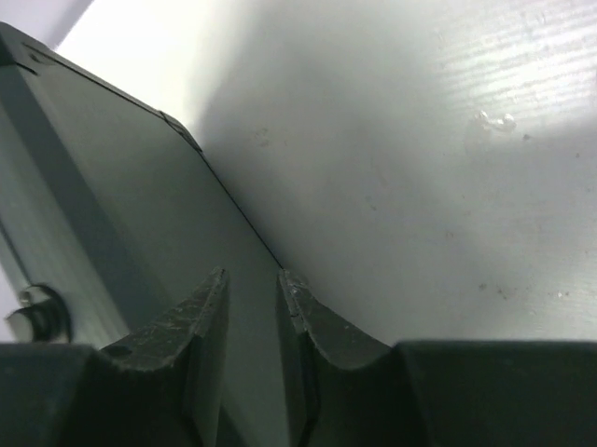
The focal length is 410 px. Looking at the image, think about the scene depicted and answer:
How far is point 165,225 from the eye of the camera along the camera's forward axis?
0.686ft

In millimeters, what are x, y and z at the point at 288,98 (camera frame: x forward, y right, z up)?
(317, -8, 98)

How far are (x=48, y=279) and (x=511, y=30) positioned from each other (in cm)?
24.4

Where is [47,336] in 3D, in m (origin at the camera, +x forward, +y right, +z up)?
(0.153, -0.101, -0.046)

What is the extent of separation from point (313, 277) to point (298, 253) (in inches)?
1.03

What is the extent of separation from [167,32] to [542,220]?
35.9cm

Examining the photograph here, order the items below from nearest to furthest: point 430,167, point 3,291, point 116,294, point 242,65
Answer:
point 116,294 < point 430,167 < point 242,65 < point 3,291

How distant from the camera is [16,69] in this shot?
0.593 ft

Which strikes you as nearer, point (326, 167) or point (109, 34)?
point (326, 167)

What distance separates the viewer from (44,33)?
0.523 m

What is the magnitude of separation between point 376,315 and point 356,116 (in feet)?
0.520

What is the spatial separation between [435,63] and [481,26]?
2.9 cm

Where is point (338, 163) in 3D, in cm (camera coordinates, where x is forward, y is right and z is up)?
(30.8, 2.9, 4.5)

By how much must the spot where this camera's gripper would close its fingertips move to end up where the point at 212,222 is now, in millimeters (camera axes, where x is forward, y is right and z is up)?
(137, -44, 19)

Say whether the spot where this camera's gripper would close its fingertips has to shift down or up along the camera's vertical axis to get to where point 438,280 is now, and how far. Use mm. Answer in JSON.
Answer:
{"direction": "down", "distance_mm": 21}

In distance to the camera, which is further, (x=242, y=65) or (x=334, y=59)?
(x=242, y=65)

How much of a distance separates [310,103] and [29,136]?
0.638 feet

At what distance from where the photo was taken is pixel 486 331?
27.5 cm

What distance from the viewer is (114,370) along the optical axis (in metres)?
0.039

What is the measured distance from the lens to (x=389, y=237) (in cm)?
30.0

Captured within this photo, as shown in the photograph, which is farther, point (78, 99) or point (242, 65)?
point (242, 65)

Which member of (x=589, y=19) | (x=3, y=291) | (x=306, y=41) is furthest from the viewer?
(x=3, y=291)

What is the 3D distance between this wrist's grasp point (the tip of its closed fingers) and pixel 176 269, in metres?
0.057

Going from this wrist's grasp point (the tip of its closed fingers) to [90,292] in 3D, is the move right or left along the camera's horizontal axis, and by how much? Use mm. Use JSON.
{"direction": "left", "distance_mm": 65}

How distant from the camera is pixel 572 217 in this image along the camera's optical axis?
220 millimetres

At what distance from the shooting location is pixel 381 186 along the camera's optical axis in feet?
0.952

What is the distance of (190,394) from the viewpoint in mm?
65
